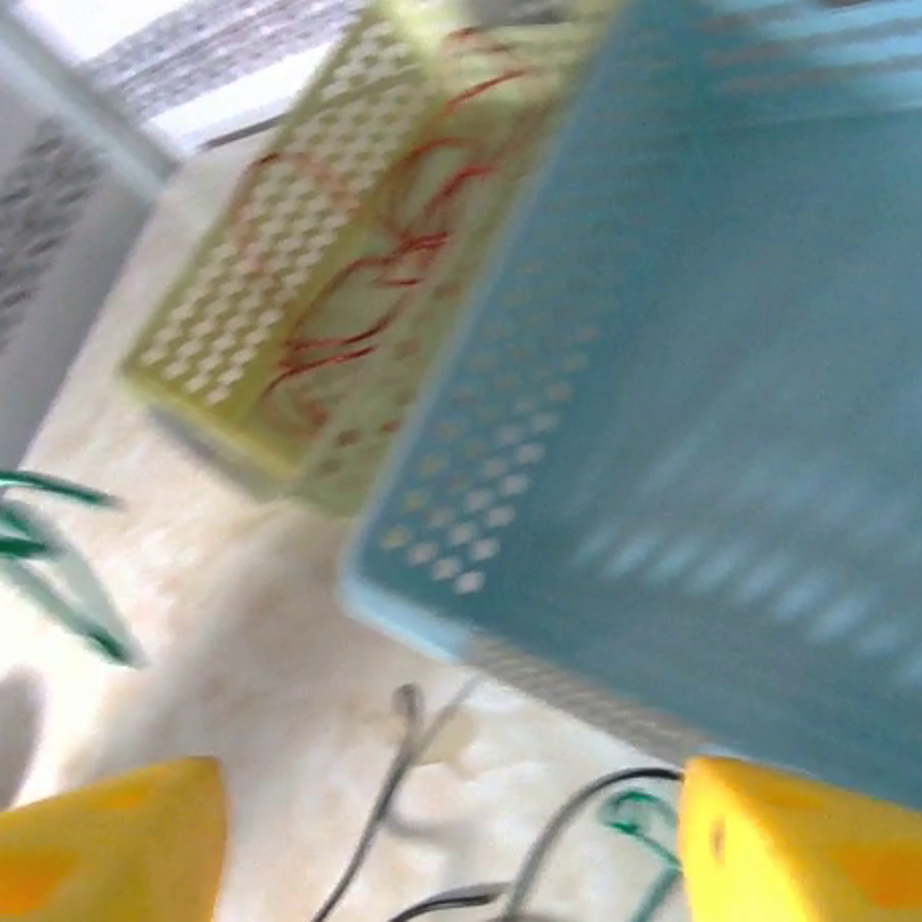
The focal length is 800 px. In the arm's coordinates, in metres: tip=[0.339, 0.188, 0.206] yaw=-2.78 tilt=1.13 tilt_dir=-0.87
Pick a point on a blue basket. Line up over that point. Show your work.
Blue basket: pixel (748, 457)
Where the gripper would land: (829, 916)
Offset right in the image ≈ 0.009 m (measured in the arm's xy plane; from this camera angle, the point appears left of the landing spot)
Offset up in the image ≈ 0.154 m
Image right, in the arm's axes = (cos(yaw), sin(yaw)) = (cos(-2.78), sin(-2.78)) = (-0.935, -0.354)
Image up, in the arm's axes = (-sin(yaw), cos(yaw)) = (0.354, -0.935)
Move = offset right × image right + offset up × image up = 0.009 × (-0.935, -0.354) + 0.154 × (0.354, -0.935) = (0.046, -0.147) m
Goal = tip + move = (0.339, 0.188) + (0.046, -0.147) = (0.385, 0.041) m
Length of the move = √(0.046² + (-0.147)²) = 0.154 m
Already lined up (within 0.02 m)? 0.154 ≥ 0.02, so no
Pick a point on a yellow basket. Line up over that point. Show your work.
Yellow basket: pixel (283, 356)
Where the gripper would land: (829, 916)
Offset right in the image ≈ -0.244 m
Offset up in the image ≈ 0.325 m
Image right, in the arm's axes = (cos(yaw), sin(yaw)) = (cos(-2.78), sin(-2.78)) = (-0.935, -0.354)
Image up, in the arm's axes = (-sin(yaw), cos(yaw)) = (0.354, -0.935)
Move = offset right × image right + offset up × image up = -0.244 × (-0.935, -0.354) + 0.325 × (0.354, -0.935) = (0.343, -0.217) m
Goal = tip + move = (0.339, 0.188) + (0.343, -0.217) = (0.682, -0.029) m
Length of the move = √(0.343² + (-0.217)²) = 0.406 m
Already lined up (within 0.02 m)? 0.406 ≥ 0.02, so no
